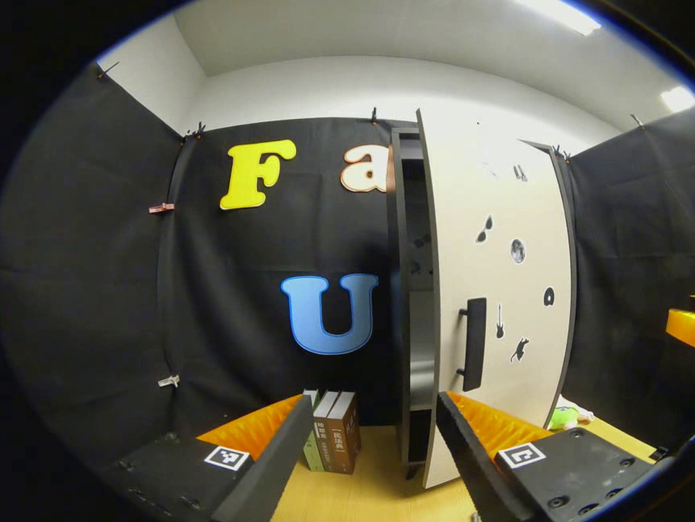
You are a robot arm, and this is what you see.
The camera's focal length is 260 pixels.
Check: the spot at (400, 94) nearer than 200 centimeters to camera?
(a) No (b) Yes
(b)
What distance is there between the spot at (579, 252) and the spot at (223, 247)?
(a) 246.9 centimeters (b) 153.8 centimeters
(b)
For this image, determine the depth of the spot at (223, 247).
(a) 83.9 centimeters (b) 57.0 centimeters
(a)
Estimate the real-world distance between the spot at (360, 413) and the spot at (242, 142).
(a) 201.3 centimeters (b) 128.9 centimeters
(b)
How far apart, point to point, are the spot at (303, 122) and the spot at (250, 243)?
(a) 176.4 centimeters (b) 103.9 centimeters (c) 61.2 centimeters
(c)
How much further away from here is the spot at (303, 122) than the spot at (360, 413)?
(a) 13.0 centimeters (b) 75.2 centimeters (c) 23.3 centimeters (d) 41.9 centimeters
(a)
